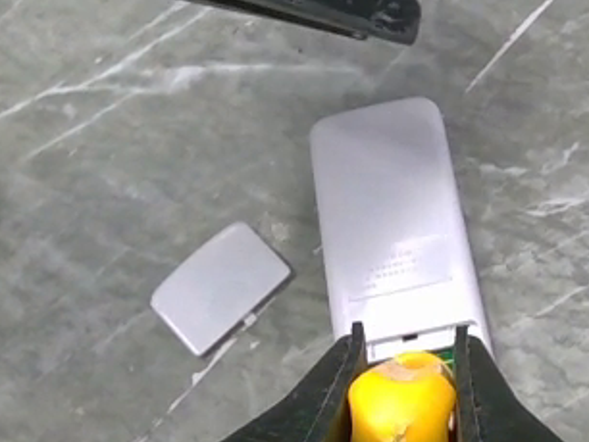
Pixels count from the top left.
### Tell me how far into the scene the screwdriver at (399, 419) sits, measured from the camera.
9.9 cm.

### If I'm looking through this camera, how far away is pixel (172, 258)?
32.4 cm.

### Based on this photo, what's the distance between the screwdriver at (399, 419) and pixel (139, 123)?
28.4 cm.

